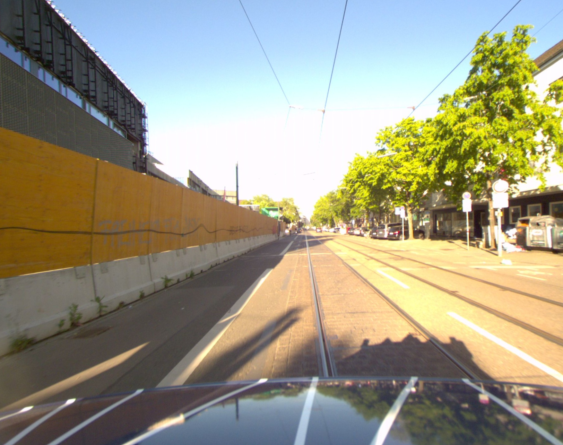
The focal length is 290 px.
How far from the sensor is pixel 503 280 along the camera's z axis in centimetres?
756

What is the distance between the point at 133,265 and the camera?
291 inches

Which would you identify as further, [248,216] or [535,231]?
[248,216]

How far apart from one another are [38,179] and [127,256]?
266 centimetres

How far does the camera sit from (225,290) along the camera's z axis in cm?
854

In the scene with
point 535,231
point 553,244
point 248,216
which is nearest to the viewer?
point 553,244

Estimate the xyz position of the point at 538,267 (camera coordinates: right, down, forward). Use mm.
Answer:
(9596, 1657, 9743)

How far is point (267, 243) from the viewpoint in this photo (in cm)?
3076

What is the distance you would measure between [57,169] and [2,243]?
140 centimetres

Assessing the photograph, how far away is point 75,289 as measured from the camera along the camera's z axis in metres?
5.62

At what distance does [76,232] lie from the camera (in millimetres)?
5680

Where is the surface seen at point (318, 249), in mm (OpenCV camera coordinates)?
(2807, 2008, 21162)

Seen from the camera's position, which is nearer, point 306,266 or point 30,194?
point 30,194

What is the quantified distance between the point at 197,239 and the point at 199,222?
0.64 m

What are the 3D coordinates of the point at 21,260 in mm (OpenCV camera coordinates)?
(-3713, 561, 4732)

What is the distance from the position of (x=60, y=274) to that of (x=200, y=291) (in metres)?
3.69

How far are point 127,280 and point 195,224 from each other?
4.32 metres

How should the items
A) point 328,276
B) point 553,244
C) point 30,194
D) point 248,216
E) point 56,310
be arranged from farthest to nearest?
point 248,216 > point 553,244 > point 328,276 > point 56,310 > point 30,194

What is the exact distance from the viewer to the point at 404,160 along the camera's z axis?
2546 cm

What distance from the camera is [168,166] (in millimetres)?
72320

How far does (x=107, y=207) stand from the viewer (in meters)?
6.39

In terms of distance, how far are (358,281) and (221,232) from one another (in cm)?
815

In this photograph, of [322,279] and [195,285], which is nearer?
[322,279]
